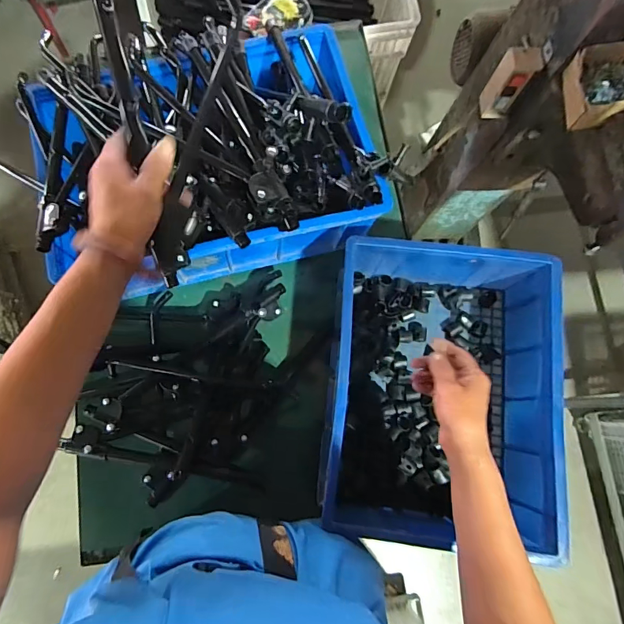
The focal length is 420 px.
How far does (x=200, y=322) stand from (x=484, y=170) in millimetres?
715

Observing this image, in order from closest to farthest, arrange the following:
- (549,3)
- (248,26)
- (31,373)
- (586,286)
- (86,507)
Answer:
(31,373), (86,507), (549,3), (248,26), (586,286)

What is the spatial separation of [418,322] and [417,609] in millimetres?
1002

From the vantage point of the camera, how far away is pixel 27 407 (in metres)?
0.293

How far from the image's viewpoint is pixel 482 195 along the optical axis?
112.9cm

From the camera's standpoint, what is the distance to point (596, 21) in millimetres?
641

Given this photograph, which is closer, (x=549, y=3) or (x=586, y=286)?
(x=549, y=3)

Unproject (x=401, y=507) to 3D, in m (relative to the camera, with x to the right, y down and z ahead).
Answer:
(0.132, 0.301, 0.665)

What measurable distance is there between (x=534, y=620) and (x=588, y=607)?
51.61 inches

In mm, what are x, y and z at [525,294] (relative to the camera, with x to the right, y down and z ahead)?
(333, -28, 718)

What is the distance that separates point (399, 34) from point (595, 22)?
60.7 centimetres

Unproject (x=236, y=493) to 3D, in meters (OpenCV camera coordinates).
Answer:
(-0.125, 0.290, 0.660)

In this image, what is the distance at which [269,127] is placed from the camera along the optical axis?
57.1 cm

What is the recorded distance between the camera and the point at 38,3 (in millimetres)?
1524

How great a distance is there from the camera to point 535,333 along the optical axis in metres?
0.678

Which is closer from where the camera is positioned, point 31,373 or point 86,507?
point 31,373

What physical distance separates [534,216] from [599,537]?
3.638ft

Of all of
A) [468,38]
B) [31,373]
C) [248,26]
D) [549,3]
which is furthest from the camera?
[468,38]

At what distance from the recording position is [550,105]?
29.58 inches

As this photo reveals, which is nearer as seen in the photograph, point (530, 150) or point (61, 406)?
point (61, 406)

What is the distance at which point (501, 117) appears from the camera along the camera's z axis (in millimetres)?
860

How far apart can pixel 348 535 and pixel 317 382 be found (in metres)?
0.254

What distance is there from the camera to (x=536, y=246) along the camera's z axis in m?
1.746
